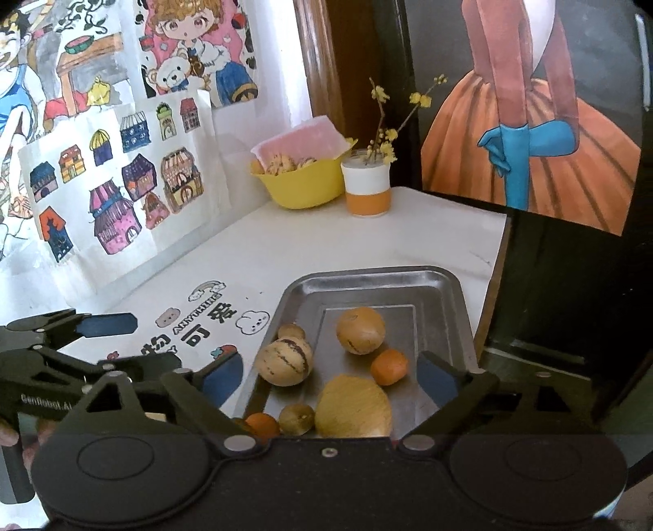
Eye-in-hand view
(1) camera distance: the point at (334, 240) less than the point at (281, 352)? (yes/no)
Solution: no
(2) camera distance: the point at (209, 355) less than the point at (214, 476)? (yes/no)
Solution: no
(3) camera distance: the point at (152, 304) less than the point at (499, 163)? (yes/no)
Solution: yes
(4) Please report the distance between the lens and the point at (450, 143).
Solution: Looks like 68.8 cm.
